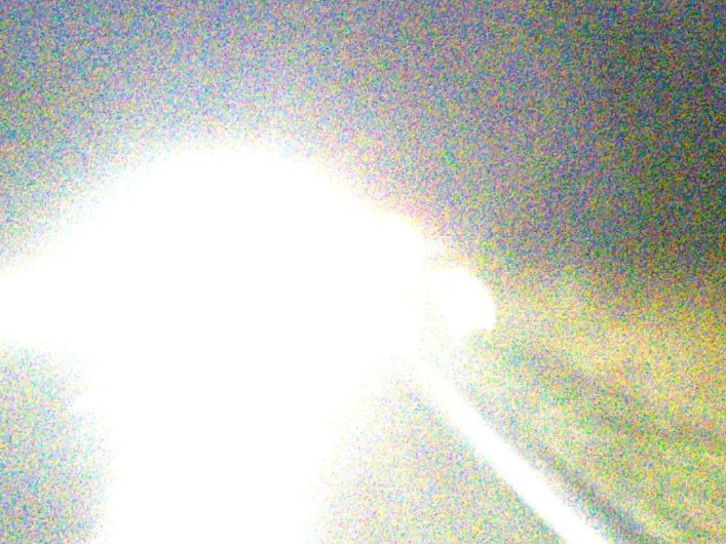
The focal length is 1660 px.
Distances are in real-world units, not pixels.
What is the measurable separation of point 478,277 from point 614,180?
289cm

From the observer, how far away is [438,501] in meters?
10.3

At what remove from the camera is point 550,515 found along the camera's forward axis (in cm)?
1001

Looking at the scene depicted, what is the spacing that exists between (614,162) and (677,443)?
49.8 feet

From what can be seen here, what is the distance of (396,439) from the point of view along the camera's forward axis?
1354 cm

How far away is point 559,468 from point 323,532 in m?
3.37

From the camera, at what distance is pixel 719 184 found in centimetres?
2016

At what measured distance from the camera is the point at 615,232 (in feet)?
91.1

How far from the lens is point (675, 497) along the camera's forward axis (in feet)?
34.3

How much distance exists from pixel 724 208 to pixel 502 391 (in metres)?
3.94

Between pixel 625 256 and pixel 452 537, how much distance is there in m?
19.2

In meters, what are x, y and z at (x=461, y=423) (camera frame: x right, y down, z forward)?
(0.92, 1.34, 15.48)

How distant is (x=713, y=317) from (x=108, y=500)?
1220cm

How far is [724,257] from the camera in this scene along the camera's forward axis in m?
19.9

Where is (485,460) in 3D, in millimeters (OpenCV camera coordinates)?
(902, 1325, 12298)

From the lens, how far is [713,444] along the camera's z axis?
13646 millimetres

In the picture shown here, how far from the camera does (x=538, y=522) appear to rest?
9405mm

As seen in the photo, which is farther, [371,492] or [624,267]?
[624,267]

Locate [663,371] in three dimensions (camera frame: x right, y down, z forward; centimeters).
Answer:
(379, 119, 2101)
